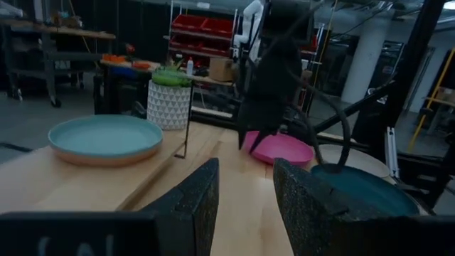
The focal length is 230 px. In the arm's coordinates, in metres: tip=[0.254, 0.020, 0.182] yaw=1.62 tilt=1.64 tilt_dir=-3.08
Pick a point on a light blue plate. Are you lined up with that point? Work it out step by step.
Light blue plate: at (114, 136)
Going straight down, the gripper lands: below the image
Offset right in the image ≈ -0.219 m
Offset up in the image ≈ 0.332 m
Image right, in the arm's axes = (cos(yaw), sin(yaw)) = (cos(1.62), sin(1.62)) = (-0.049, 0.999)
Image up, in the arm's axes = (-sin(yaw), cos(yaw)) = (-0.999, -0.049)
Move = offset right × image right + offset up × image up = -0.219 × (-0.049, 0.999) + 0.332 × (-0.999, -0.049) = (-0.321, -0.235) m
New position = tip + move = (0.254, 0.020) + (-0.321, -0.235) = (-0.067, -0.215) m
Distance to move = √((-0.321)² + (-0.235)²) = 0.398 m
Lined up (within 0.02 m)? 0.398 ≥ 0.02, so no
